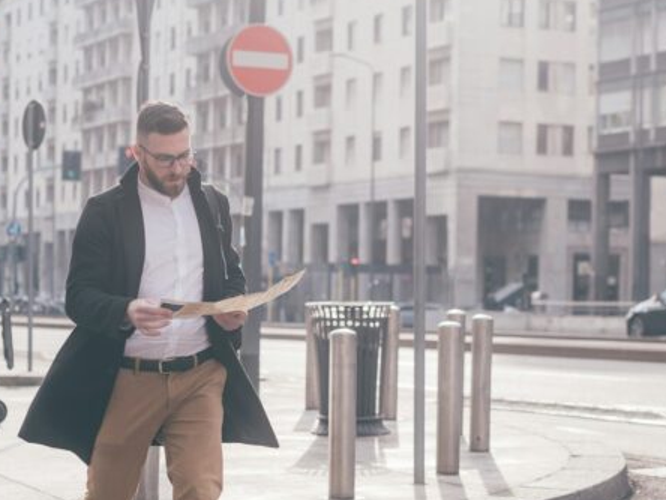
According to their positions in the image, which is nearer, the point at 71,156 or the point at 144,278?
the point at 144,278

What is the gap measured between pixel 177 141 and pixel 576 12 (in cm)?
7351

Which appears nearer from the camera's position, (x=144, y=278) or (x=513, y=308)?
(x=144, y=278)

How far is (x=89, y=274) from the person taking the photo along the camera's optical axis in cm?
570

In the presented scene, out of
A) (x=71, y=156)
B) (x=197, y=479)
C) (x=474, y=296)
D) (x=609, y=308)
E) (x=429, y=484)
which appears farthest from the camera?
(x=474, y=296)

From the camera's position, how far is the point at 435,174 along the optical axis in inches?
3033

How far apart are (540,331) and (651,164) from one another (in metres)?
12.5

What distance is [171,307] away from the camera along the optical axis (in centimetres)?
556

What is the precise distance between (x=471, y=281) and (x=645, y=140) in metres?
12.3

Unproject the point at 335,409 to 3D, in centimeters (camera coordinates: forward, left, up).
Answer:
(865, -1, -81)

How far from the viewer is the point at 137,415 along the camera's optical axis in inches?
223

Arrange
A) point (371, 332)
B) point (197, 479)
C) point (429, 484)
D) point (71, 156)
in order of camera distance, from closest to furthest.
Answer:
point (197, 479)
point (429, 484)
point (371, 332)
point (71, 156)

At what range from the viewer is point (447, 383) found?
10.3 metres

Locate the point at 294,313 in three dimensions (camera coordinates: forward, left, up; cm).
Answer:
(7131, 159, -264)

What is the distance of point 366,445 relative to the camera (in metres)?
12.5

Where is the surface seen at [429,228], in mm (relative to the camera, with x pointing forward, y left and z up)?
(75528, -4307, 933)

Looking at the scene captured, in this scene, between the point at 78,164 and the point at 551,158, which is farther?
the point at 551,158

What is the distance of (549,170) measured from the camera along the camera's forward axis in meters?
76.8

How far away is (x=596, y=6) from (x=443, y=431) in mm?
68720

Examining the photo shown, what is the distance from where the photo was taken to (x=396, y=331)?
13.3 m

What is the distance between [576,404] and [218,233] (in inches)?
491

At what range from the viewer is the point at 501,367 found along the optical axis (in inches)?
1052

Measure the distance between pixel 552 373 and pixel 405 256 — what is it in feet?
178
